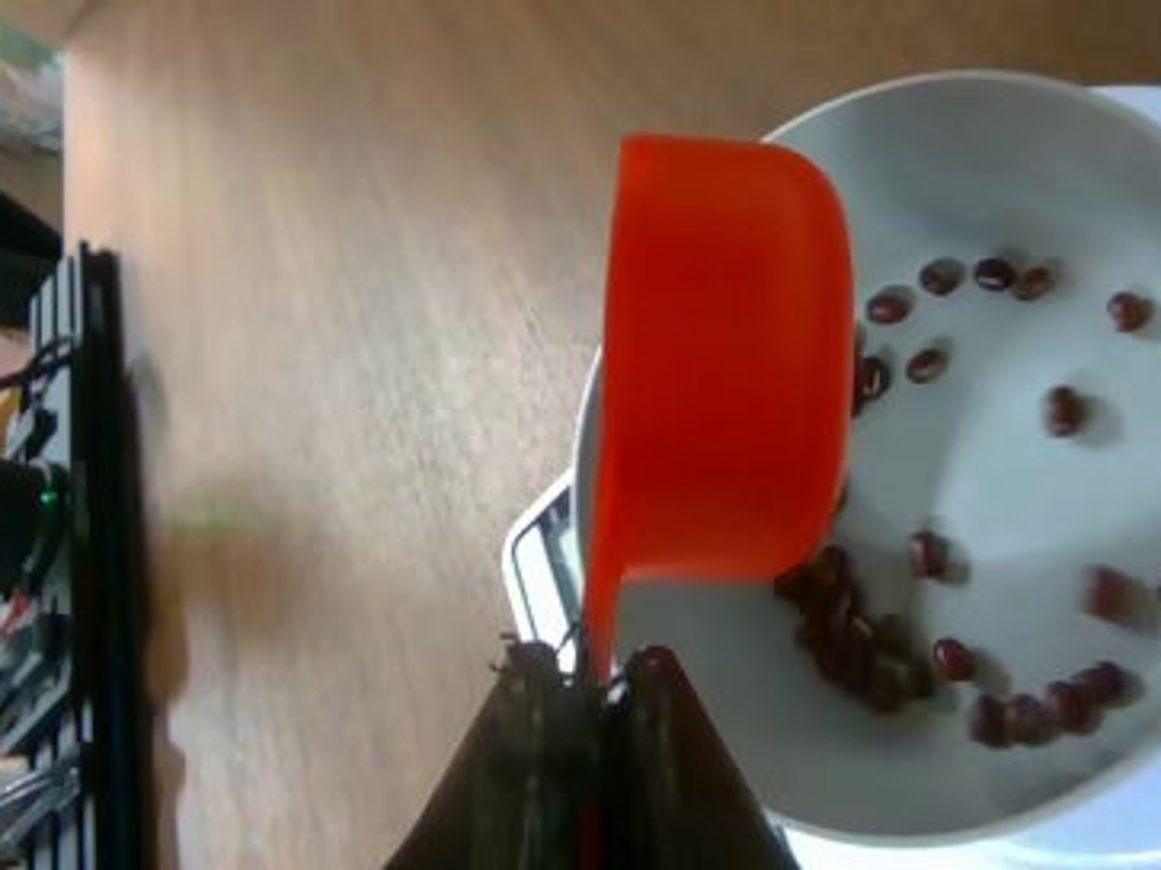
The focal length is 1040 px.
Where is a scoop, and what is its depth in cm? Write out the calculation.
Location: (730, 283)
Endpoints: (602, 403), (845, 419)
Size in the image = sqrt((845 - 602)^2 + (419 - 403)^2) = 244 px
True size ≈ 2.4 cm
Depth = focal length * true size / size in the image = 1040 * 2.4 / 244 = 10.2 cm
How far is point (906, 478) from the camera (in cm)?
20.1
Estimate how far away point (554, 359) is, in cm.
34.2
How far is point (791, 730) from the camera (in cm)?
17.5
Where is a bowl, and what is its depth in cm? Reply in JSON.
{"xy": [980, 161], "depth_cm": 18.3}
